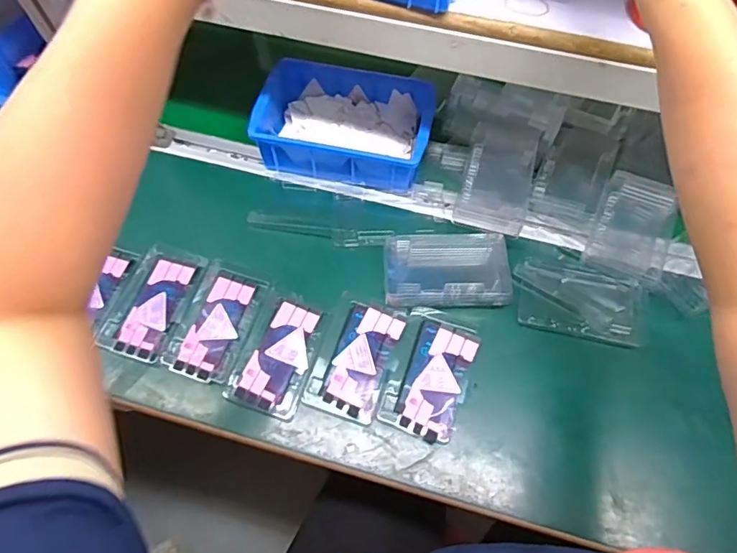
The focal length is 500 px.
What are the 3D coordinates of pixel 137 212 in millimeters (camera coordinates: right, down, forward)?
(-321, -88, 699)

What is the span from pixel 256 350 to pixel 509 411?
0.879ft

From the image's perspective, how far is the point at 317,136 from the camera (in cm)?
61.1

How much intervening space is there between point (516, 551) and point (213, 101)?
892 millimetres

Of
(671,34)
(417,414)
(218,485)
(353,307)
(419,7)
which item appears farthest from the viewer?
(218,485)

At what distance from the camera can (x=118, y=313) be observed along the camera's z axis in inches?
21.22

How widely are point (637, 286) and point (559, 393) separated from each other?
0.143 m

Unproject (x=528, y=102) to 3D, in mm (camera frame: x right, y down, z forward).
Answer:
(190, -207, 600)

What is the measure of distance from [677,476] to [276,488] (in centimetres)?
83.2

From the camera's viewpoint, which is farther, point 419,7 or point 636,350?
point 636,350

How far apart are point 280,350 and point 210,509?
28.12 inches

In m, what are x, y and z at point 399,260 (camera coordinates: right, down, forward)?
(0.033, -0.018, 0.549)

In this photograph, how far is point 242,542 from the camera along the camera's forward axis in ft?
3.539

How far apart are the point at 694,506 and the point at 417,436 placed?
0.288 meters

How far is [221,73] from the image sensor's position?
37.25 inches

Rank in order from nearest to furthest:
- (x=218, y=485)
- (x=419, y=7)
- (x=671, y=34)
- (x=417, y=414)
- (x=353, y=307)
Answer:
(x=671, y=34) < (x=419, y=7) < (x=417, y=414) < (x=353, y=307) < (x=218, y=485)

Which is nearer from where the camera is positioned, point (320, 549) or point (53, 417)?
point (53, 417)

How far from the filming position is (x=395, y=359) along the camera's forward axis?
515mm

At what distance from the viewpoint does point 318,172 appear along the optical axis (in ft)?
1.994

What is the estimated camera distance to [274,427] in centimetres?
49.2

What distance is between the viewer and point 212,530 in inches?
41.52

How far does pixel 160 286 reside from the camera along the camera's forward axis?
55.2 cm

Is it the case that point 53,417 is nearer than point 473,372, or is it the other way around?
point 53,417
